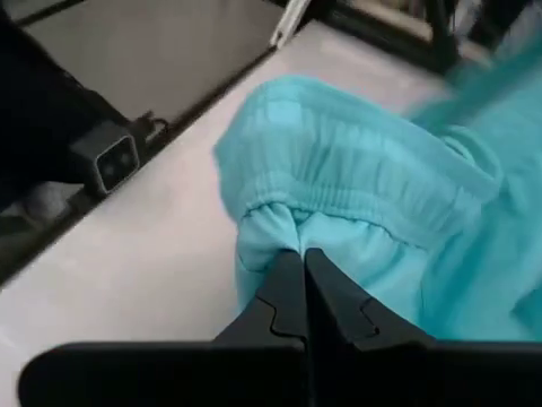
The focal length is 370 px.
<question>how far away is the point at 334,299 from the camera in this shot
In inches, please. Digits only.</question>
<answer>2.9</answer>
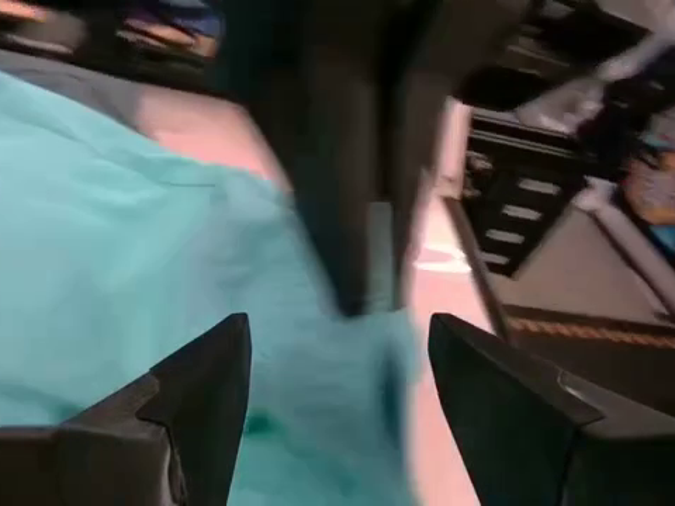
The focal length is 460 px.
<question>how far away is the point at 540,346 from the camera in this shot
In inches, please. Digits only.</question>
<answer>68.6</answer>
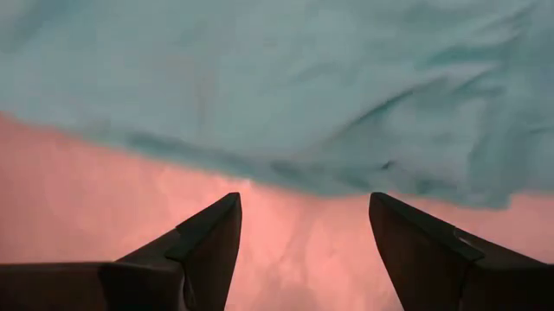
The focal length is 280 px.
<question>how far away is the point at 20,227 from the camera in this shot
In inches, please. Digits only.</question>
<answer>9.3</answer>
